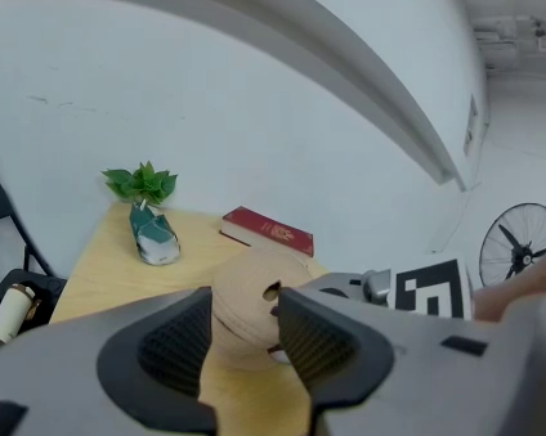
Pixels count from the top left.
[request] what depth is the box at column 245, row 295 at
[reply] About 11.0 inches
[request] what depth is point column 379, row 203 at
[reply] About 45.2 inches
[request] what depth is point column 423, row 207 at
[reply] About 61.8 inches
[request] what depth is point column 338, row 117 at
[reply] About 29.6 inches
